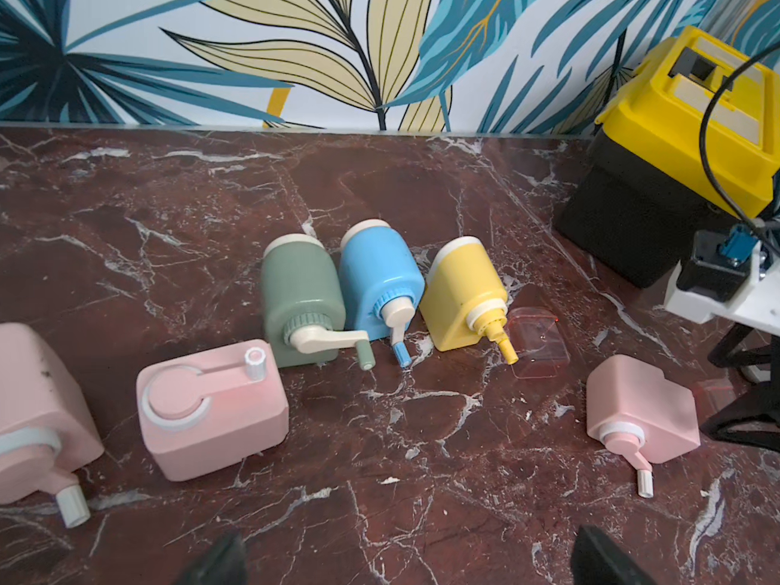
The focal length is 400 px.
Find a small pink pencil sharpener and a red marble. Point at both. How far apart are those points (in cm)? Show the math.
Small pink pencil sharpener: at (210, 397), depth ~ 23.3 cm
Red marble: at (417, 504), depth ~ 30.3 cm
Difference in the image plane ~ 15.1 cm
Depth difference = 30.3 - 23.3 = 7.0 cm
Distance = sqrt(difference in the image plane**2 + depth difference**2) = sqrt(15.1**2 + 7.0**2) = 16.6 cm
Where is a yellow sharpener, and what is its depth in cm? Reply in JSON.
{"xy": [465, 297], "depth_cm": 32.8}
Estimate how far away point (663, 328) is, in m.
0.489
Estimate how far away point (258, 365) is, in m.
0.226
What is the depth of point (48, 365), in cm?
22.2
